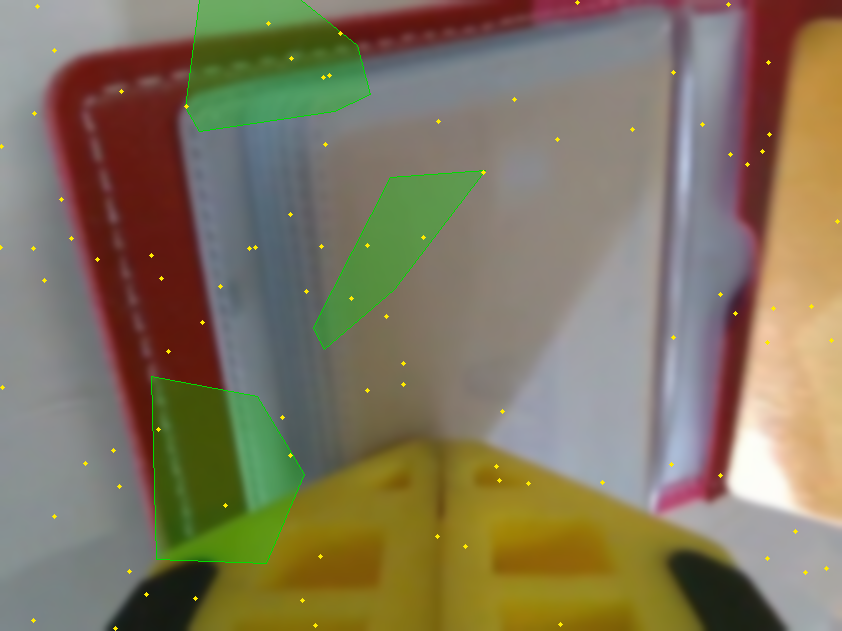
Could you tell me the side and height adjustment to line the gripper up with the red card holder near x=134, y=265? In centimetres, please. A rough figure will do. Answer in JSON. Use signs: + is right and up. {"right_cm": -3, "up_cm": 3}
